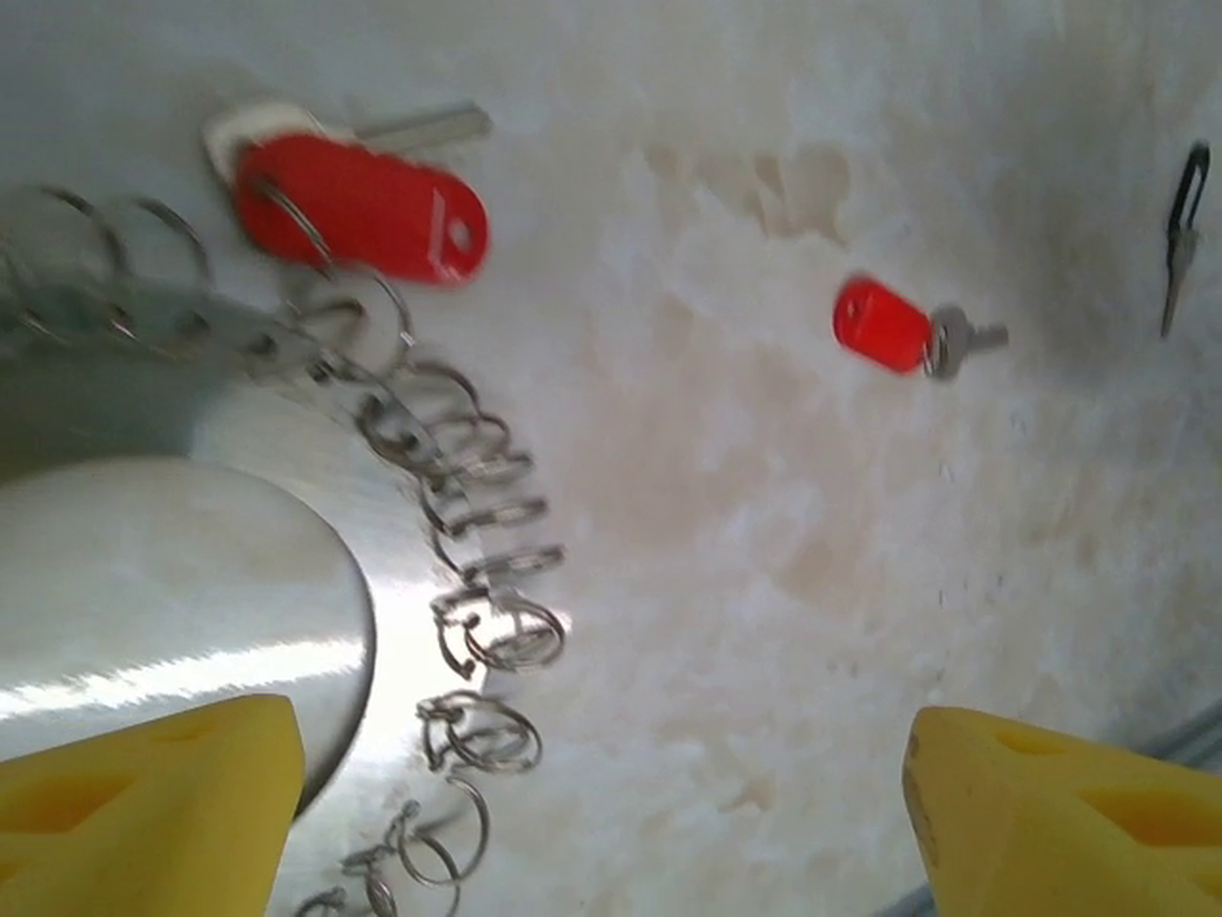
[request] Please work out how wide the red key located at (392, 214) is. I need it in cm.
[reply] 1.9 cm
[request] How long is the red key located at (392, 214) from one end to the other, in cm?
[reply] 4.8 cm
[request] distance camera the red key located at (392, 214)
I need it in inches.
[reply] 5.4 in
